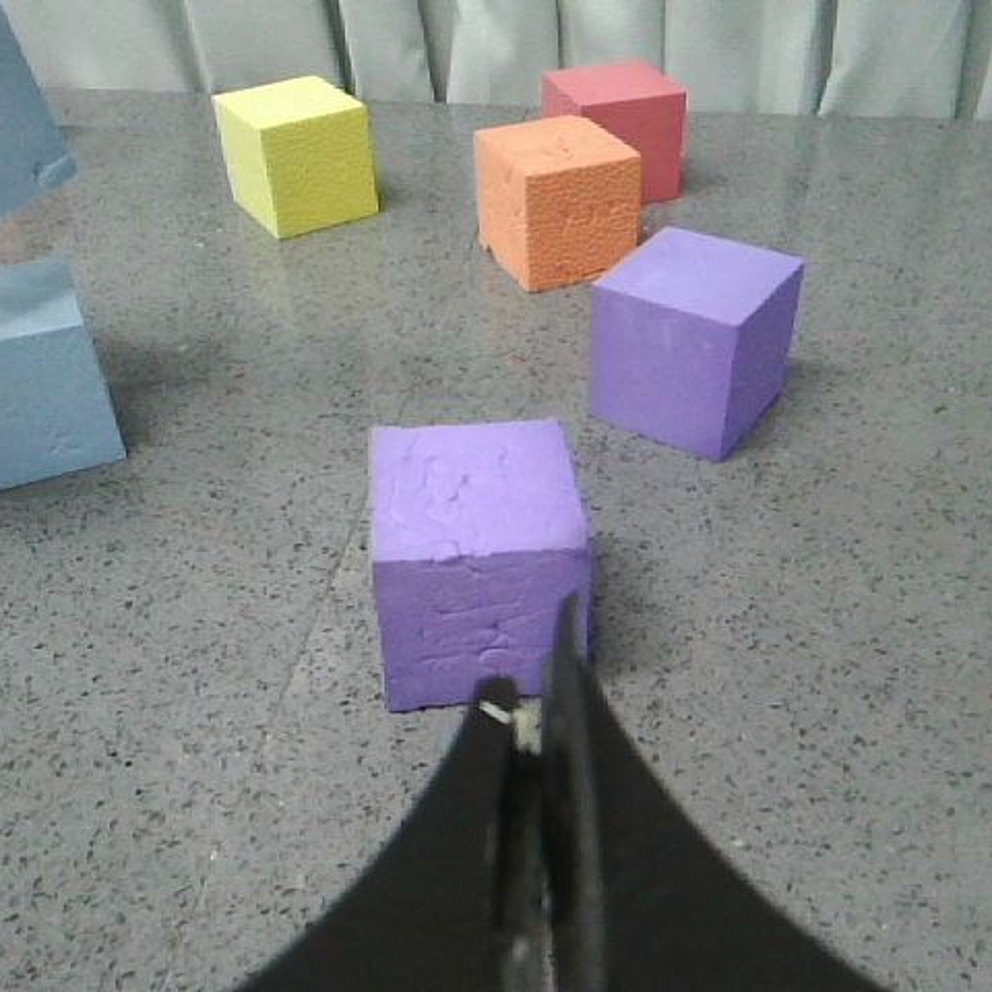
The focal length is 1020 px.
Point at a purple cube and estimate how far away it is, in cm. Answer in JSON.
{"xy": [693, 319], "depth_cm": 35.8}
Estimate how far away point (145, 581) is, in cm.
34.1
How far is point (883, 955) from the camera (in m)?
0.239
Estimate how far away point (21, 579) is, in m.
0.343
